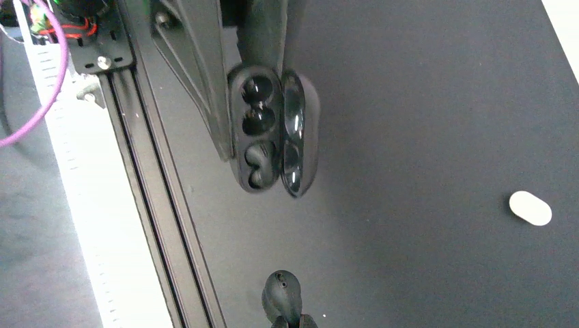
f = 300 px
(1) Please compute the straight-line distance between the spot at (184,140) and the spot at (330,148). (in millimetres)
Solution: 201 mm.
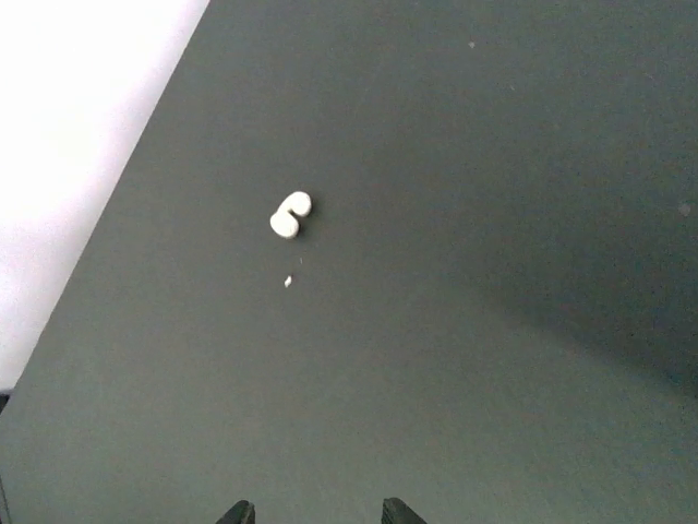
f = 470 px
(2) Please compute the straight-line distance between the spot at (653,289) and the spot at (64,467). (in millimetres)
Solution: 405 mm.
